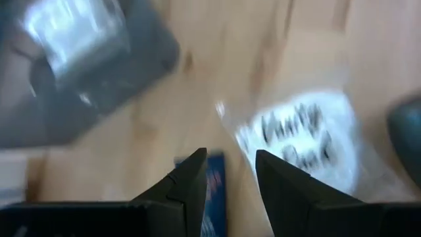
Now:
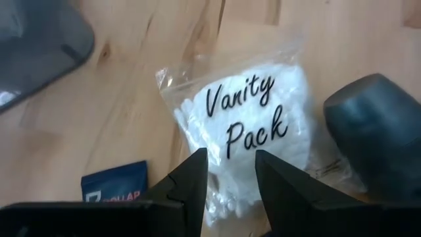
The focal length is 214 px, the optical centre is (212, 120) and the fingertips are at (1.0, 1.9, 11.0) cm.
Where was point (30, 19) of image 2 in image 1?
[134, 38]
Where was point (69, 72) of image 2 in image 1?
[161, 78]
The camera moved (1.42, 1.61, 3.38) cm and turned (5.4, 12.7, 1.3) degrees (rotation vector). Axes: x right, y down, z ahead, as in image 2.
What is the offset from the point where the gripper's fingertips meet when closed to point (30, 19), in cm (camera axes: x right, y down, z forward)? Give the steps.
In image 1: (134, 38)
Lens distortion: small
With the camera's turn undone = (134, 38) rotated by (-5.4, -12.7, -1.3) degrees = (76, 55)
Parallax in x = 76 - 30 = 46 px
Pixels from centre = 76 - 212 = -136 px
Depth = (focal length · move right - pixels from centre · move ahead) / parallax = (214 · 1.42 - (-136) · 3.38) / 46 = (303.88 - (-459.68)) / 46 = 763.56 / 46 = 16.6 cm
Right of the camera ≈ -14.3 cm
Down from the camera ≈ -7.9 cm
Offset = (right, down, depth) - fingertips = (-14.3, -7.9, 16.6) - (1.0, 1.9, 11.0) = (-15.3, -9.8, 5.6) cm
Is that point where the fingertips would close? no
